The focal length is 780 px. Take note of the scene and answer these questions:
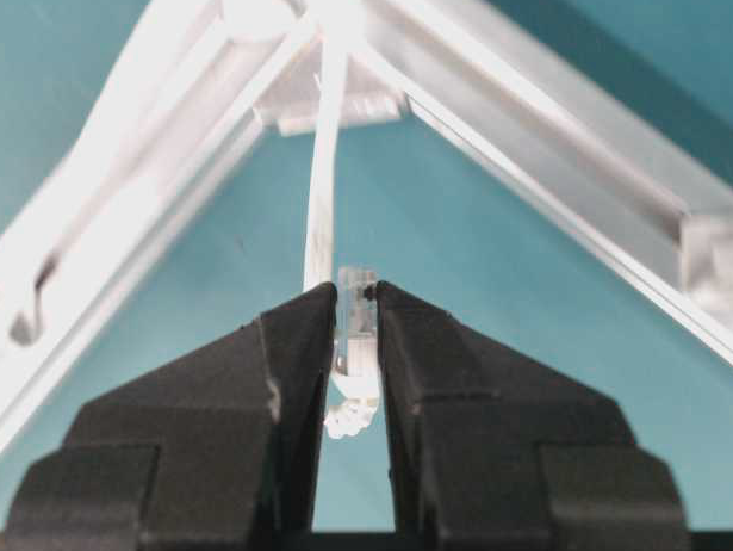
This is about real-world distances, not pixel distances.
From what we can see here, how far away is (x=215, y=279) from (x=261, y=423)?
164 millimetres

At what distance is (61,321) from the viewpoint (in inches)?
8.48

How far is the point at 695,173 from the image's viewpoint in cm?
19.5

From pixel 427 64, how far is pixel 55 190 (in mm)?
103

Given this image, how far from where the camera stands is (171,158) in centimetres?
20.8

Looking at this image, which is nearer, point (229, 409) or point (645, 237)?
point (229, 409)

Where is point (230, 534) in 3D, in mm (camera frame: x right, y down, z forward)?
(-11, 22, 65)

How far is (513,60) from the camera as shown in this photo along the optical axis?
0.648 feet

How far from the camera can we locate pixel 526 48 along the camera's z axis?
19.5cm

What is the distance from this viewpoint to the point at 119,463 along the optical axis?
7.1 centimetres

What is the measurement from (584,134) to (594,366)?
0.066 meters

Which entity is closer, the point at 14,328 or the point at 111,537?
the point at 111,537

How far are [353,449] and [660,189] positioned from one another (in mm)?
112

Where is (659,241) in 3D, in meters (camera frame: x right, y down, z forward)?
(0.074, -0.009, 0.196)

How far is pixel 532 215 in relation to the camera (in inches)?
8.74

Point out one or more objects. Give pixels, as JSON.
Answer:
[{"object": "thin white cable", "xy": [323, 189]}]

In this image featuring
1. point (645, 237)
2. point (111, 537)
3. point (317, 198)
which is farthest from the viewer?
point (317, 198)

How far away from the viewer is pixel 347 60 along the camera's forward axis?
210 millimetres
